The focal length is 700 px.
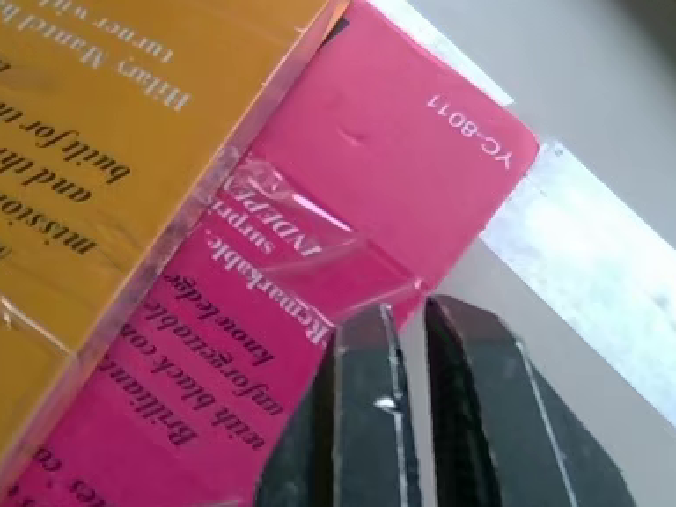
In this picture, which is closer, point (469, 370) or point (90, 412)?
point (469, 370)

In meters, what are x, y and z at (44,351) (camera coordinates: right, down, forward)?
(-0.042, 0.014, 0.099)

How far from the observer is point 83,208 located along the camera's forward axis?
0.108m

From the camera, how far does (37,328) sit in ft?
0.329

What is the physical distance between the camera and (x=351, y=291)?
0.123m

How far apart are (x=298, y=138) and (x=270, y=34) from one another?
20mm

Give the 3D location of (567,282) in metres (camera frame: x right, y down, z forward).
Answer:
(0.050, 0.006, 0.152)

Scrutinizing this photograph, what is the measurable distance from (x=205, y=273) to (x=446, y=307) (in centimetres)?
4.8

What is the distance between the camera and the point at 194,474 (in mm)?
107

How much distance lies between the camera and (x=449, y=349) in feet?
0.258

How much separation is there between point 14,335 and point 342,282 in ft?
0.174

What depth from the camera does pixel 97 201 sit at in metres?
0.108

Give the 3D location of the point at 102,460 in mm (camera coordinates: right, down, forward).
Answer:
(-35, 31, 104)

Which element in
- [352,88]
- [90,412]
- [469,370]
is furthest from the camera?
[352,88]

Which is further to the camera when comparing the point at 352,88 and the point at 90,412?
the point at 352,88

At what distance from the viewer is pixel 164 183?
0.111 metres

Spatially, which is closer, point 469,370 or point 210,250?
point 469,370

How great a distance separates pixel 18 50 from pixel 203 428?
2.79 inches

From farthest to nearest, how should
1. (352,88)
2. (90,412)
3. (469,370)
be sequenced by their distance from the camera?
(352,88) → (90,412) → (469,370)

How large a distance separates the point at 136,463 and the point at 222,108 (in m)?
0.059

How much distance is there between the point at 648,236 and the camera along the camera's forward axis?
6.52 inches

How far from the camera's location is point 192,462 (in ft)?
0.352

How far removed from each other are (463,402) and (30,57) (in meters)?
0.093
